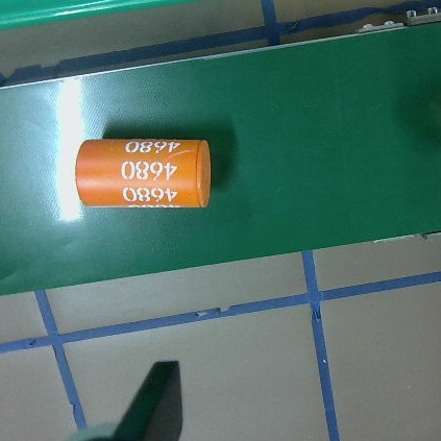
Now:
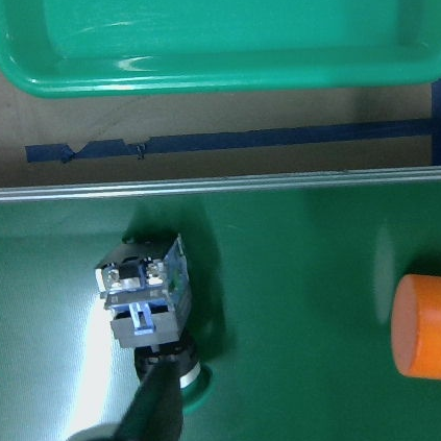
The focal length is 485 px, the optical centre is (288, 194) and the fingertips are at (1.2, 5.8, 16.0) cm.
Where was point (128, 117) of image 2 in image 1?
[41, 48]
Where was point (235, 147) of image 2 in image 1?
[122, 62]
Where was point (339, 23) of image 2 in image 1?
out of view
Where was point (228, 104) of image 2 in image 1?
[112, 28]
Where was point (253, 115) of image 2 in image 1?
[132, 36]
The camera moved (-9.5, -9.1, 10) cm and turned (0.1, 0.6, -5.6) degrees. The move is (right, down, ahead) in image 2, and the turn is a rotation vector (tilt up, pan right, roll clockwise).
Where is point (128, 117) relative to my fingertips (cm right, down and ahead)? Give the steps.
Same point in image 1: (41, 48)
Lens distortion: small
Without the rotation = (41, 48) rotated by (-0.1, -0.6, 5.6) degrees = (50, 24)
Disparity in y = 24 - 117 = -93 px
Pixels from centre = 24 - 194 = -170 px
Depth = (focal length * move down - pixels from centre * move ahead) / disparity = (485 * (-9.1) - (-170) * 10) / (-93) = (-4413.5 - (-1700)) / (-93) = -2713.5 / (-93) = 29.2 cm
Right of the camera = (x - centre x) * depth / focal length = (128 - 288) * 29.2 / 485 = -9.6 cm
Down from the camera = (y - centre y) * depth / focal length = (117 - 194) * 29.2 / 485 = -4.6 cm
Offset = (right, down, depth) - fingertips = (-9.6, -4.6, 29.2) - (1.2, 5.8, 16.0) = (-10.8, -10.4, 13.2) cm
Is that point where the fingertips would close? no
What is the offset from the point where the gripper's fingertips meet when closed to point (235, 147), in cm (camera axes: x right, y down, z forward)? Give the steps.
Same point in image 1: (122, 62)
Lens distortion: small
Without the rotation = (122, 62) rotated by (-0.1, -0.6, 5.6) degrees = (130, 47)
Disparity in x = 130 - 235 = -105 px
Pixels from centre = 130 - 288 = -158 px
Depth = (focal length * move right - pixels from centre * move ahead) / disparity = (485 * (-9.5) - (-158) * 10) / (-105) = (-4607.5 - (-1580)) / (-105) = -3027.5 / (-105) = 28.8 cm
Right of the camera = (x - centre x) * depth / focal length = (235 - 288) * 28.8 / 485 = -3.1 cm
Down from the camera = (y - centre y) * depth / focal length = (147 - 194) * 28.8 / 485 = -2.8 cm
Offset = (right, down, depth) - fingertips = (-3.1, -2.8, 28.8) - (1.2, 5.8, 16.0) = (-4.3, -8.6, 12.8) cm
Is that point where the fingertips would close? no
